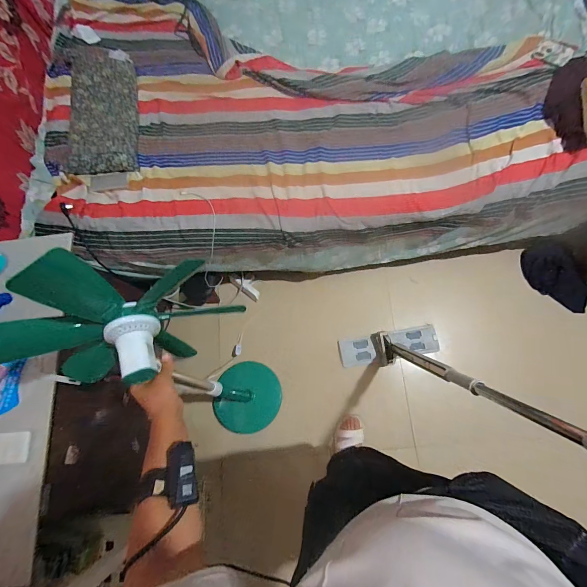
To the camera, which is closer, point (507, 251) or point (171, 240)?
point (171, 240)

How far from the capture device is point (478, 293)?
4.731ft

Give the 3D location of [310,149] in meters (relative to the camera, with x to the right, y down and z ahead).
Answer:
(0.062, -0.529, 1.099)

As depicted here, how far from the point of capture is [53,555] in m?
0.799

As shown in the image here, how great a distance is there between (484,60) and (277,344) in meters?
1.377

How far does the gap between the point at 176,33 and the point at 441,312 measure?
179.9cm

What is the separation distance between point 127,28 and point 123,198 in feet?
2.914

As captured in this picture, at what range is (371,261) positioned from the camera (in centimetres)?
130.5

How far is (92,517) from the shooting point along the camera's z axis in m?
0.888

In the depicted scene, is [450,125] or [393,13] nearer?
[450,125]

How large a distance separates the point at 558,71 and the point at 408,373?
3.999 feet

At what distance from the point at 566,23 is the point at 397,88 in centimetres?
62.6

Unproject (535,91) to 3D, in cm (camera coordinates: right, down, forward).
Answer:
(83.8, -70.2, 103.7)

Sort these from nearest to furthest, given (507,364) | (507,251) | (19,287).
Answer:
(19,287) < (507,251) < (507,364)

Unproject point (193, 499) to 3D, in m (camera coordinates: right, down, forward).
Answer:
(-0.124, 0.254, 0.370)

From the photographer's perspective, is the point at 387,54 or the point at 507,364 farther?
the point at 507,364

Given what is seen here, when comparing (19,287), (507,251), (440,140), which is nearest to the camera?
(19,287)

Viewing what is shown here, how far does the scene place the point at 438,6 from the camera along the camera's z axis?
1.215 metres

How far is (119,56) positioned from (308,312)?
139.4 centimetres

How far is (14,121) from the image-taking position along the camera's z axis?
106.9 cm

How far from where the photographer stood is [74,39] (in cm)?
127.9

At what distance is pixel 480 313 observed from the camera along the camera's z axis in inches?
59.15

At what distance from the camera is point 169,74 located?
1271 millimetres
